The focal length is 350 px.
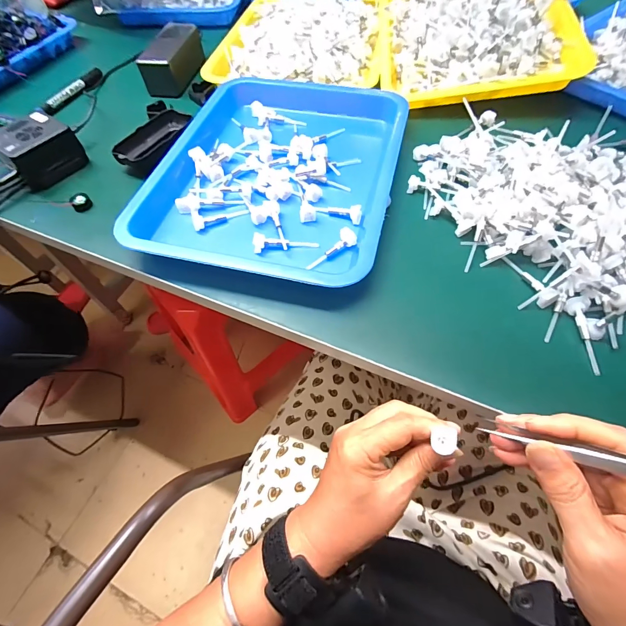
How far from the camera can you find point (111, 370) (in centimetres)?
118.2

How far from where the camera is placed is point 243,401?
0.969m

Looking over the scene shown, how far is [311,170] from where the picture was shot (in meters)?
0.410

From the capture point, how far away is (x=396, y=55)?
521 millimetres

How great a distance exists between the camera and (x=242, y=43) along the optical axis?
56.1 cm

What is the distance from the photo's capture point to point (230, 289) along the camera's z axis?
1.120 ft

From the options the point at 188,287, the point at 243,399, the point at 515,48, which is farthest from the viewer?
the point at 243,399

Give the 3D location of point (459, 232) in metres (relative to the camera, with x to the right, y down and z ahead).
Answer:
(0.153, -0.084, 0.366)

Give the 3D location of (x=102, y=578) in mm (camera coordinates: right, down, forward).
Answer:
(-198, 250, 332)

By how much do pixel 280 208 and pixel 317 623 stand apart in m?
0.373

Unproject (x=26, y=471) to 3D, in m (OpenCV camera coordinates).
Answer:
(-0.868, 0.481, 1.068)

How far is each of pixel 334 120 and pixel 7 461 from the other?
1.305 metres

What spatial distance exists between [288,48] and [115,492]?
1131 millimetres

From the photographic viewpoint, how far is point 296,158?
0.426 meters

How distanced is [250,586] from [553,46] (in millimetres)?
702

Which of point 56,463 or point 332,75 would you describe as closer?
point 332,75

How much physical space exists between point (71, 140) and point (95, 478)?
3.072ft

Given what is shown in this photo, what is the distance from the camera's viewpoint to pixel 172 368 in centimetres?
114.4

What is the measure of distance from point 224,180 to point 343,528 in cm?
37.4

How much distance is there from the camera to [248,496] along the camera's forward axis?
1.490 ft

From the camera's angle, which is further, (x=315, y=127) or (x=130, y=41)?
(x=130, y=41)

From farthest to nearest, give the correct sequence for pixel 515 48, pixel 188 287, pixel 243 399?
1. pixel 243 399
2. pixel 515 48
3. pixel 188 287
